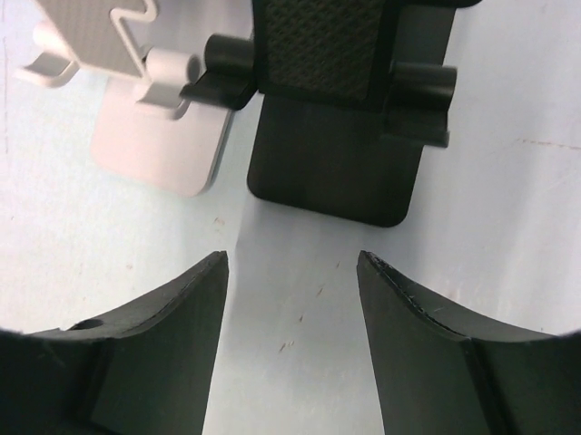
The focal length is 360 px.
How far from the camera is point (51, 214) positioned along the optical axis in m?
0.188

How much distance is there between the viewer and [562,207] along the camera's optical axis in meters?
0.138

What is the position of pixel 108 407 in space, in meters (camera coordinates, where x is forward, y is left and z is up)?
(0.061, 0.032, -0.033)

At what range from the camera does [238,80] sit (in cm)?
10.0

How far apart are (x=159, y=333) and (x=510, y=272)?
0.439 ft

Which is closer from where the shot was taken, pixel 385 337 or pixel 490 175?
pixel 385 337

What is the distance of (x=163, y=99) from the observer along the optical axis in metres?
0.124

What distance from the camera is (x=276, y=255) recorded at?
0.163 meters

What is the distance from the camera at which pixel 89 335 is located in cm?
6.5

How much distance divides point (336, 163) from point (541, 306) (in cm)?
10.0

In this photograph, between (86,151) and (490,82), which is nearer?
(490,82)

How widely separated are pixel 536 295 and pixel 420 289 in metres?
0.072

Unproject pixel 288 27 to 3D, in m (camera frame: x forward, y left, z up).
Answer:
(0.088, 0.002, 0.048)

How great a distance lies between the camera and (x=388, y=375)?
0.335ft

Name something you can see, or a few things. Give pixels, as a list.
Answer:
- empty black stand (333, 109)
- empty white stand (137, 82)

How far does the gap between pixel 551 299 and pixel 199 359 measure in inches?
5.32

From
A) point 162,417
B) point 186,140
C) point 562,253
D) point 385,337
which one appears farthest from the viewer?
point 186,140

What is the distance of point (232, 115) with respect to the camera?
0.165 m
